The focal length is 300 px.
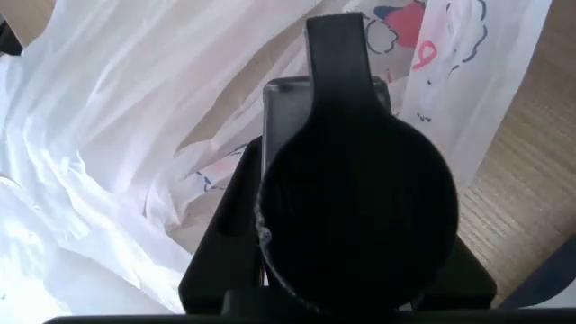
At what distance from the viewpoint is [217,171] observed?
20.5 centimetres

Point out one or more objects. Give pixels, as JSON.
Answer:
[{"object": "dark round container", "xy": [355, 216]}]

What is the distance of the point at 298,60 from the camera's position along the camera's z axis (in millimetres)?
206

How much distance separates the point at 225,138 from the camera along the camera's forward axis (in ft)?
0.68
